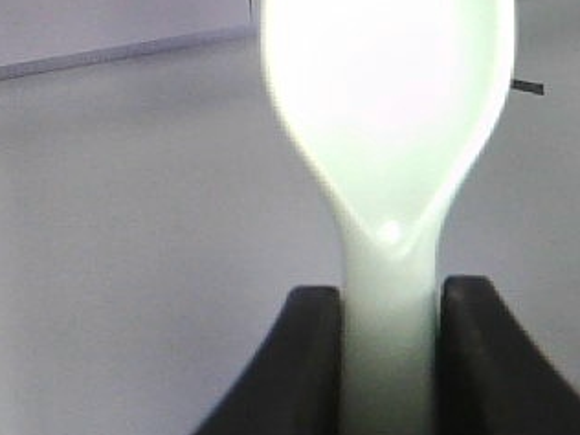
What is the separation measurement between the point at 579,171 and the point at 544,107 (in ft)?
0.355

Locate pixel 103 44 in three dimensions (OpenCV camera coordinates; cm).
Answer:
(-23.5, -21.9, 116.6)

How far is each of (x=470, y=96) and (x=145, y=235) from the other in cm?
110.0

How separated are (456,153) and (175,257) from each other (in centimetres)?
108.3

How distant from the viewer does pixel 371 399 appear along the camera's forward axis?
4.40 inches

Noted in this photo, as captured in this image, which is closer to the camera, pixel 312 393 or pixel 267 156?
pixel 312 393

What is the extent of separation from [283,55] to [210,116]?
114.4cm

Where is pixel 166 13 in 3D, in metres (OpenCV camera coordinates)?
(-0.154, -0.254, 1.134)

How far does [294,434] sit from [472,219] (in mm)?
1138

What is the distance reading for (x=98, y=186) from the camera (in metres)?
1.222

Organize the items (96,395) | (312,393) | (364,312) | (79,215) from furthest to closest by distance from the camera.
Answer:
(79,215) > (96,395) > (364,312) > (312,393)

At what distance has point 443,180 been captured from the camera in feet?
0.383

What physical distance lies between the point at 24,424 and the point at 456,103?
1.077m

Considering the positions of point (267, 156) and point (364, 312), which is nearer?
point (364, 312)

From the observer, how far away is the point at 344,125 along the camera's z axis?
12.2cm

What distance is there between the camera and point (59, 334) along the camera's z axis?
1.153 m

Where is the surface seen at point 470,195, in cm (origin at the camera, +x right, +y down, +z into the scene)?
(24.2, -2.8, 120.7)

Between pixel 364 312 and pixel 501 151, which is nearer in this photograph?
pixel 364 312

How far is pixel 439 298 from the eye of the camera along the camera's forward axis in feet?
0.381

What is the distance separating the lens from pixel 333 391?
10.1cm

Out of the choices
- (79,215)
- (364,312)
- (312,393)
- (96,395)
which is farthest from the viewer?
(79,215)

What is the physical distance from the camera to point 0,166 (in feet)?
4.055

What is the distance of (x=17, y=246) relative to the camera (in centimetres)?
119.5
